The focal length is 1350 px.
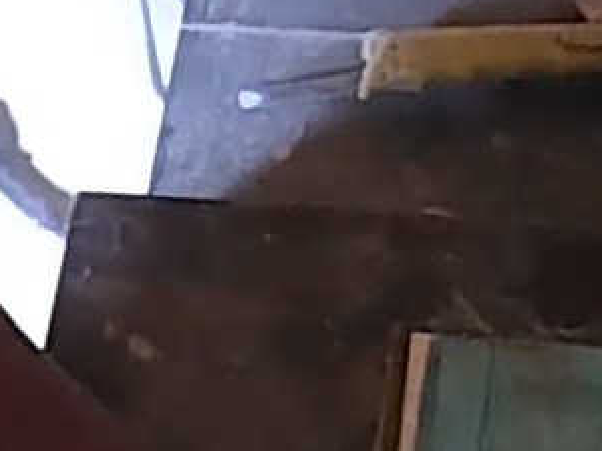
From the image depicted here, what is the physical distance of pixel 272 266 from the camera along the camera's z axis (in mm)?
493

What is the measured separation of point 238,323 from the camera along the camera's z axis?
0.486 m

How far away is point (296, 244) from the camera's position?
49.4 cm

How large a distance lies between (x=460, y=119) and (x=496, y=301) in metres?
0.147

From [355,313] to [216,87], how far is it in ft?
0.581

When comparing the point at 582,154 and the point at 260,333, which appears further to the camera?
the point at 582,154

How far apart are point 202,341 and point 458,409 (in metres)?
0.095

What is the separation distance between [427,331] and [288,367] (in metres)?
0.051

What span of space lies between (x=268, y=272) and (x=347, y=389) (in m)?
0.053

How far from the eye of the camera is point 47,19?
167.1 centimetres

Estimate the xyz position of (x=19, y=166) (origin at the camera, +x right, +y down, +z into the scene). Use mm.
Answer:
(-316, -67, 1537)

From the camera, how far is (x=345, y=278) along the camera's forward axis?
485 millimetres

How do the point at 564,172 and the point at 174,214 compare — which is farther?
the point at 564,172

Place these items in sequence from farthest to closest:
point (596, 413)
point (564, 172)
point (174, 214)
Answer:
point (564, 172) → point (174, 214) → point (596, 413)

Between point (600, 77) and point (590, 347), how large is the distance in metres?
0.174

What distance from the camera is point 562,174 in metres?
0.581

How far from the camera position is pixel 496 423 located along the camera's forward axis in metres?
0.460

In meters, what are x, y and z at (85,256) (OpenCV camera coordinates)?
(-0.080, 0.012, 0.510)

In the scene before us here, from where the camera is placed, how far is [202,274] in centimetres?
49.7

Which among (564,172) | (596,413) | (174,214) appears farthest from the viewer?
(564,172)

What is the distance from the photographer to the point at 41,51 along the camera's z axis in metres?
1.667

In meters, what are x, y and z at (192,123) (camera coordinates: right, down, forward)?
(-0.049, -0.046, 0.614)
